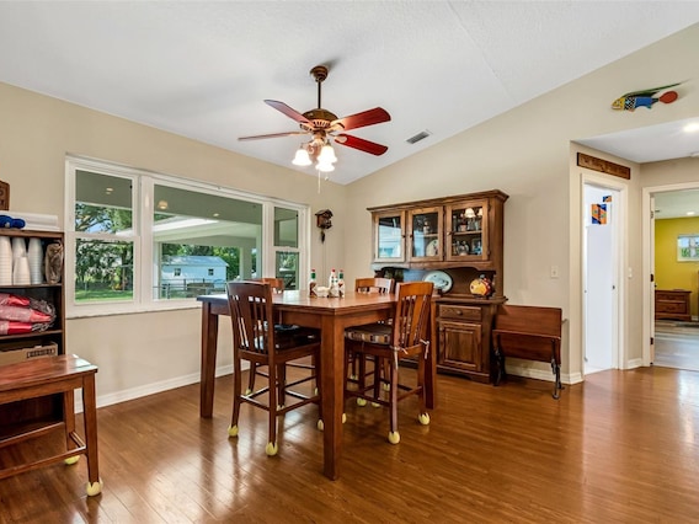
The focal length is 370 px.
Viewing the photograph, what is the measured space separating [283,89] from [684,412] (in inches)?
163

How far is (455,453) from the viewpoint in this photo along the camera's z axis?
2312mm

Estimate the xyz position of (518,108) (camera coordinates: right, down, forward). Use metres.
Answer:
(1.83, -1.66, 4.06)

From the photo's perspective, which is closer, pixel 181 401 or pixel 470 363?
pixel 181 401

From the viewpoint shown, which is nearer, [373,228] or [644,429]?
[644,429]

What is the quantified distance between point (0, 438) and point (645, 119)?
530 cm

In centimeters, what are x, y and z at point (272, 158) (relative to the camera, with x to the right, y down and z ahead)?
(-90, -122, 435)

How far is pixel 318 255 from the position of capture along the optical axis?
202 inches

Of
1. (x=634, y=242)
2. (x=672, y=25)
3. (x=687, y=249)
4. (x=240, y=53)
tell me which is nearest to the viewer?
(x=240, y=53)

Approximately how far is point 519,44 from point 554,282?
2.25 meters

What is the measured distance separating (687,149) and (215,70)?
4641 millimetres

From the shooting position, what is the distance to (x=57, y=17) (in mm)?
2156

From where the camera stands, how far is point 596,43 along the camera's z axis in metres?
3.20

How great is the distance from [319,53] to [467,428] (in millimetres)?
2928

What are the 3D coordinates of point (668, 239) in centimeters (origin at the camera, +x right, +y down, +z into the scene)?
(713, -51, 841)

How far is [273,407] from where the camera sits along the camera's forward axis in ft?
7.42

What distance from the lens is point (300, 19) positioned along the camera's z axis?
94.6 inches

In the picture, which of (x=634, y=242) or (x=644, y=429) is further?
(x=634, y=242)

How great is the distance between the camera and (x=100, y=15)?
85.9 inches

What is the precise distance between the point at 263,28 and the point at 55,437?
3.07m

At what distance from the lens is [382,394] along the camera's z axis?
3.34 meters

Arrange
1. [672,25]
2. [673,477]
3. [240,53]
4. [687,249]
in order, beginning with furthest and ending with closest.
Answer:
[687,249], [672,25], [240,53], [673,477]

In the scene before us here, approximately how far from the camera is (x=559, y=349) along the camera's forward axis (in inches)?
136
